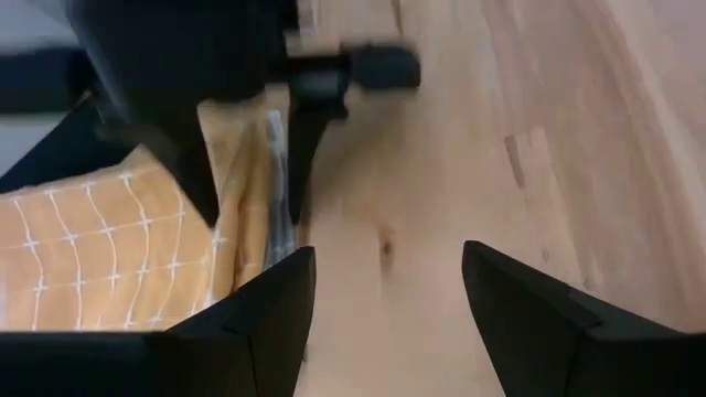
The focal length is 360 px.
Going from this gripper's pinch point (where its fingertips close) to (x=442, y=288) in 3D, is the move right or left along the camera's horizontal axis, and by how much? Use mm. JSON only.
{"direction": "right", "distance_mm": 32}

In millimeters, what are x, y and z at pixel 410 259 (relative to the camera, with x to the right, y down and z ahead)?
(29, 30, 186)

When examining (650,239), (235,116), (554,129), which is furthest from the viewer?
(235,116)

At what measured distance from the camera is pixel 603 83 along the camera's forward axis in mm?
164

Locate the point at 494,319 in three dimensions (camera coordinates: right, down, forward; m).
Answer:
(0.033, 0.028, 0.086)

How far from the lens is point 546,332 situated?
0.066m

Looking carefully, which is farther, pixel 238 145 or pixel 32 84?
pixel 238 145

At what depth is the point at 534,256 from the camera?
15.6 cm

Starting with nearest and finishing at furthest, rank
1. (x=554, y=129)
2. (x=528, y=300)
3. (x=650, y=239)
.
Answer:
(x=528, y=300) < (x=650, y=239) < (x=554, y=129)

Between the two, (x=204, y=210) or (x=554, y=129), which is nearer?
(x=554, y=129)

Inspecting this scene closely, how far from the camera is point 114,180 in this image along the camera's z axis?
0.901ft

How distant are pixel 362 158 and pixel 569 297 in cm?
16.6

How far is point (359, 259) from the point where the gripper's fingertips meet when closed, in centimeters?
9.4

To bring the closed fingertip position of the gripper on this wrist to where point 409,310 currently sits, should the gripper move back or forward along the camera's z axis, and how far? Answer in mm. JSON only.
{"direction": "forward", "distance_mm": 68}

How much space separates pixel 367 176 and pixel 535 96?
10.0cm

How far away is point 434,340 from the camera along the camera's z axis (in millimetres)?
167

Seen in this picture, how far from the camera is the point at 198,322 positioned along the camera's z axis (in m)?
0.062

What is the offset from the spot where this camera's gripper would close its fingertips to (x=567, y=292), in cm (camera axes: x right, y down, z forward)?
(3.3, -0.1, -3.7)

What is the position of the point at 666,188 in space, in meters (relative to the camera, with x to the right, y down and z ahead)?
(0.123, -0.006, 0.140)

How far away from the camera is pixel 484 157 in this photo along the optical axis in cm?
18.2

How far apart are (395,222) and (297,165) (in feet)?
0.220

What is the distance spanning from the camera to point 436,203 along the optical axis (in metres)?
0.189

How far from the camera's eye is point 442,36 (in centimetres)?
22.2

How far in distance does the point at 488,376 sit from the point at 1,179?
15.59 inches

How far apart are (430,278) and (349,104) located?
5.26 inches

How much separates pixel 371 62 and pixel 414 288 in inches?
4.50

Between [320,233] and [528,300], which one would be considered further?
[320,233]
